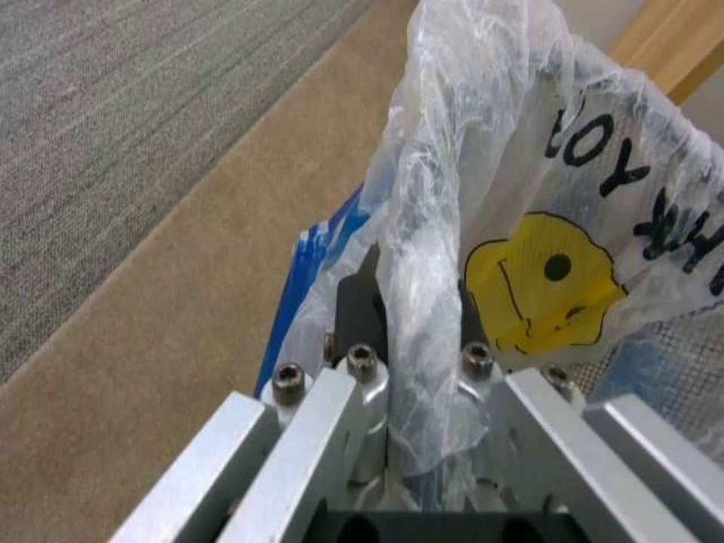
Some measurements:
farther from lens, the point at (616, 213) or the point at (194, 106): the point at (194, 106)
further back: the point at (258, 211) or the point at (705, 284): the point at (258, 211)
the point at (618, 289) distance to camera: 20.8 cm
